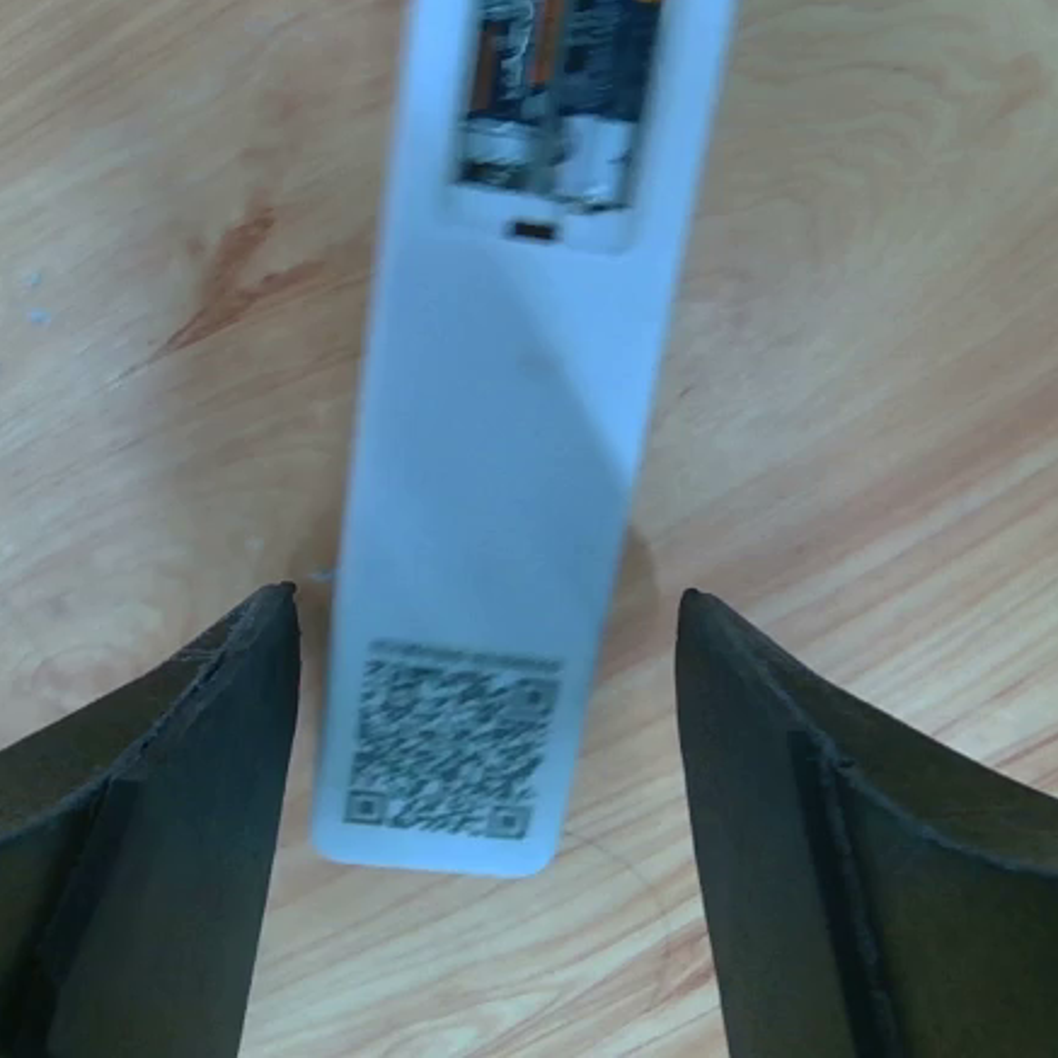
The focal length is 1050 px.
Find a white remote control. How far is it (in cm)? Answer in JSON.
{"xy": [516, 453], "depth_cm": 12.4}
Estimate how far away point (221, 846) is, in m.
0.104
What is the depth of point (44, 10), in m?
0.126
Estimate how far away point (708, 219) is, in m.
0.145
